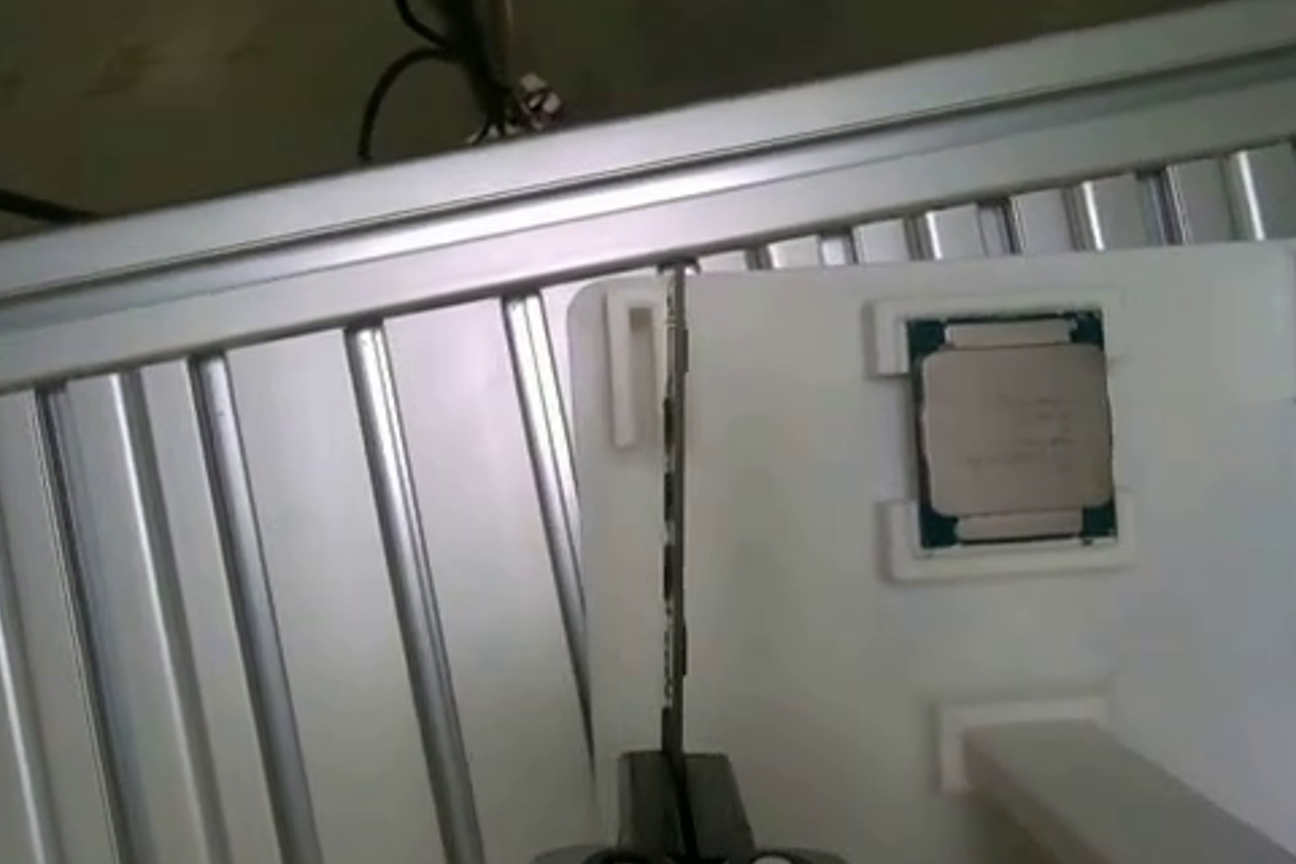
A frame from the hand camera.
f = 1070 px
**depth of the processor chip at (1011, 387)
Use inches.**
Maybe 9.5 in.

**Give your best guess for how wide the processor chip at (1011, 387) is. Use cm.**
Close to 4.3 cm.

